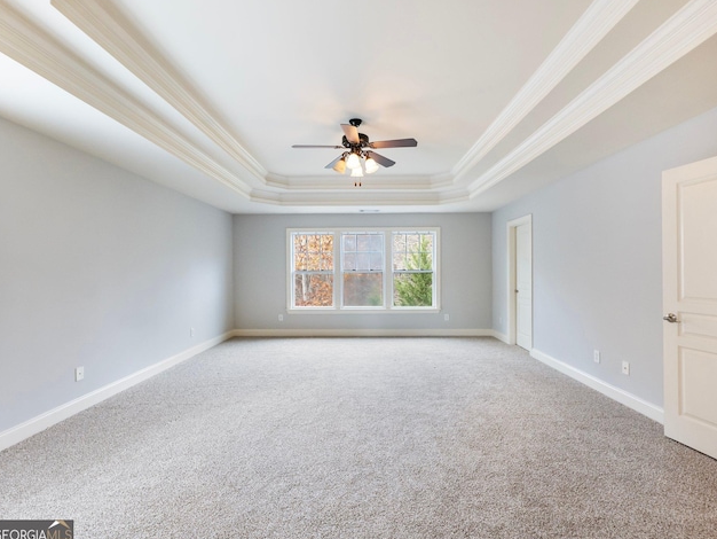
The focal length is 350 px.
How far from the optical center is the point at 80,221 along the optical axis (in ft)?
10.5

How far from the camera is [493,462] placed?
7.32 ft

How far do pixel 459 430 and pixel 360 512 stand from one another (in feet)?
3.92

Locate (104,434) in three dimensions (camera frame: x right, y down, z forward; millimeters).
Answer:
(-1934, 1253, 2687)

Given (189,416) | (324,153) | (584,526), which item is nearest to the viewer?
(584,526)

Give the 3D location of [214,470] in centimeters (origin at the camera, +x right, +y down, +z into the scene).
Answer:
(-88, 124, 217)

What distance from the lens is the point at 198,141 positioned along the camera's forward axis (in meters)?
3.53

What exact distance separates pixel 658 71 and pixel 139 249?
4710 millimetres

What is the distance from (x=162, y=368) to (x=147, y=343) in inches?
17.7

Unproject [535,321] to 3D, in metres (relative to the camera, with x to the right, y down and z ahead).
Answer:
(2.50, 0.74, 4.98)

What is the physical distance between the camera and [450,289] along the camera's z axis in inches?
263

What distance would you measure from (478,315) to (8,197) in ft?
21.2

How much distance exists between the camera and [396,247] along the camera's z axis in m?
6.85

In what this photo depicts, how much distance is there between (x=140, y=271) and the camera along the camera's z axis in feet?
13.2

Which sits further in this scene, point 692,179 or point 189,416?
point 189,416

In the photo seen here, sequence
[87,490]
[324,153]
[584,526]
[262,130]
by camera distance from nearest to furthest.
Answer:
[584,526]
[87,490]
[262,130]
[324,153]

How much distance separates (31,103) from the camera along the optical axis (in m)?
2.31

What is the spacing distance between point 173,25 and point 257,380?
3.33m

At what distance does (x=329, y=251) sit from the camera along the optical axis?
22.5 ft

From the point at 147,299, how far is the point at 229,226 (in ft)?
8.91

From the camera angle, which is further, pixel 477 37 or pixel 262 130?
pixel 262 130

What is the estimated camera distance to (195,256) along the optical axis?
5282 millimetres
